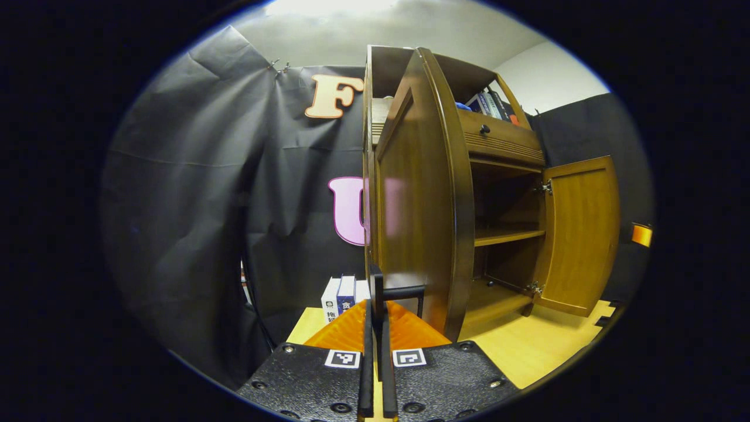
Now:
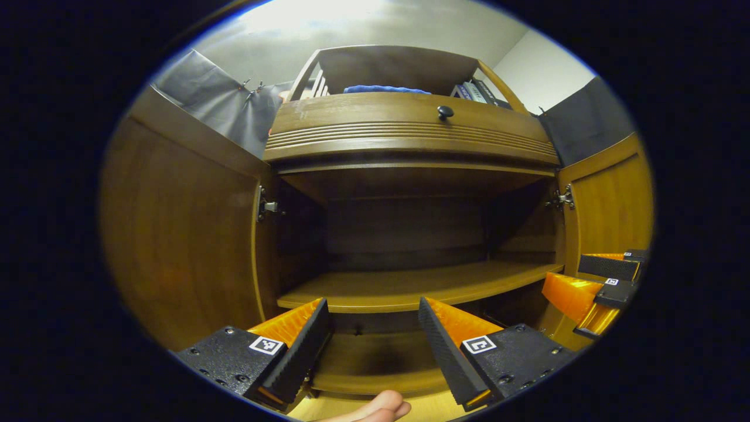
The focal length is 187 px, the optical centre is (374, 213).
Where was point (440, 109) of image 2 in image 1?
[482, 126]
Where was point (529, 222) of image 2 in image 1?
[521, 201]
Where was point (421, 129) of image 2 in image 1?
[469, 137]
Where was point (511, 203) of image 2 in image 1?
[507, 187]
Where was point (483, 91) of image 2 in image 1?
[497, 101]
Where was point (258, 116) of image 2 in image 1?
[289, 96]
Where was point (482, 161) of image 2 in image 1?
[500, 161]
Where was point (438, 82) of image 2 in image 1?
[459, 86]
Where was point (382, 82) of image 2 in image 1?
hidden
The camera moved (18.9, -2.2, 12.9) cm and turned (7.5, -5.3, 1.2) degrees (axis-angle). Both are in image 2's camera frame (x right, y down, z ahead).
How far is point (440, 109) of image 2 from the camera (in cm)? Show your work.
In image 1: (482, 126)
Lens distortion: too large to triangulate
Depth by eye ~ 22.3 cm
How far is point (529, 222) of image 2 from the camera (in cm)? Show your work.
In image 1: (521, 201)
Lens distortion: too large to triangulate
Depth by eye ~ 34.0 cm
